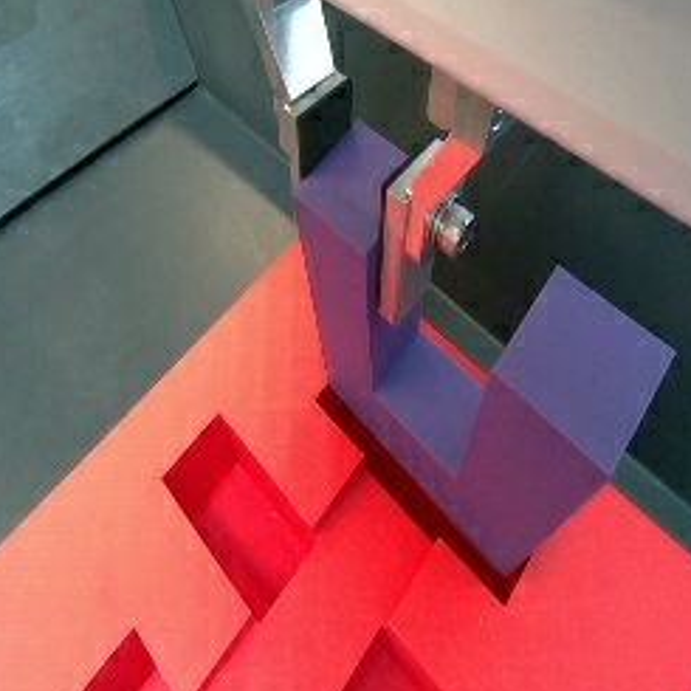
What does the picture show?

A gripper with metal fingers holds a purple U-shaped block over a red board with recessed slots.

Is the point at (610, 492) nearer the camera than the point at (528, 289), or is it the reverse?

The point at (610, 492).

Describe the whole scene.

A purple U-shaped block is held by one of its arms between metal gripper fingers, just above a dark slot in a red board. The board has several other angular recesses cut into it. Around it are plain dark grey-green surfaces, and a pale, blurry part of the equipment fills the top right corner.

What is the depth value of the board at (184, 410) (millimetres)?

208 millimeters.

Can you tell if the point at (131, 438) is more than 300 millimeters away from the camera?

No.

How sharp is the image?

Slightly soft and low resolution

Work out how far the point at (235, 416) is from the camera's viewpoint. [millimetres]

207 millimeters.

